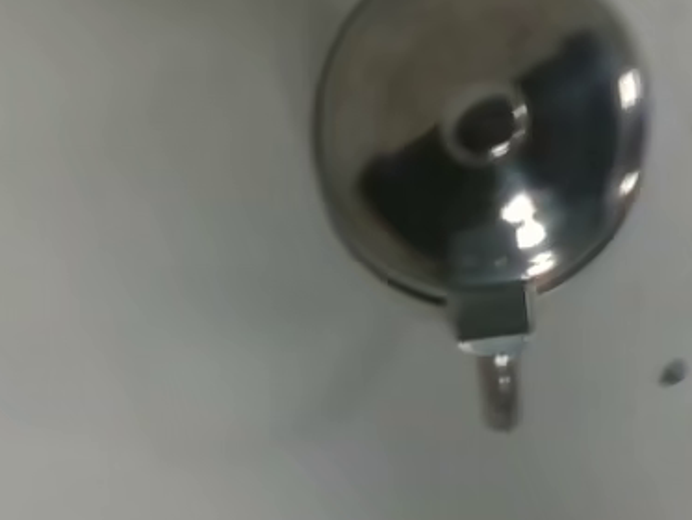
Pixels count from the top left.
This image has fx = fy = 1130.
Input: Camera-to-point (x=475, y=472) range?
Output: It's roughly 0.328 metres from the lens.
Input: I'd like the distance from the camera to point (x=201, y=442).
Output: Roughly 0.342 metres from the viewpoint.
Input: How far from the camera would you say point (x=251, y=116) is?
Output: 0.339 metres, roughly.
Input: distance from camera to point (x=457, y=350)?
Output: 0.328 metres or so.
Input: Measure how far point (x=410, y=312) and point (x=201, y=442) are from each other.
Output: roughly 0.075 metres
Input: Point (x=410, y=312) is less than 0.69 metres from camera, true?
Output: yes
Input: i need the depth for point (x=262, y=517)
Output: Point (x=262, y=517) sits about 0.338 metres away.
